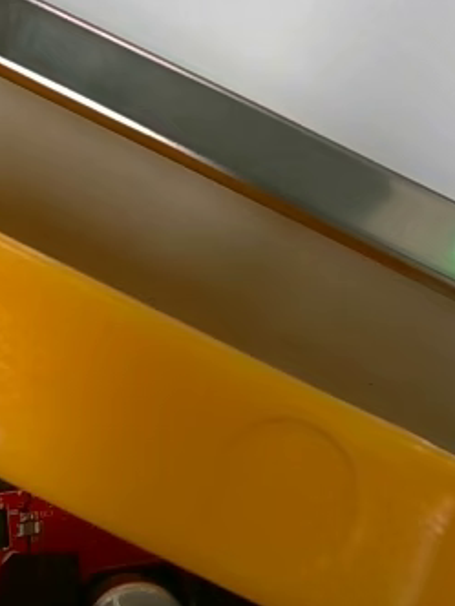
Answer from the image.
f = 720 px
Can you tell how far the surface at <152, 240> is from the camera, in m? 0.121 m.
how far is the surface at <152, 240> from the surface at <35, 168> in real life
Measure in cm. 2.4 cm.
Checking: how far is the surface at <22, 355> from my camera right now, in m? 0.054 m.
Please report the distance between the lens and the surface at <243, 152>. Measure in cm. 9.3 cm.
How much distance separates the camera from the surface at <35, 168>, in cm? 11.9 cm.
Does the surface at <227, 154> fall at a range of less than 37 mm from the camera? No.
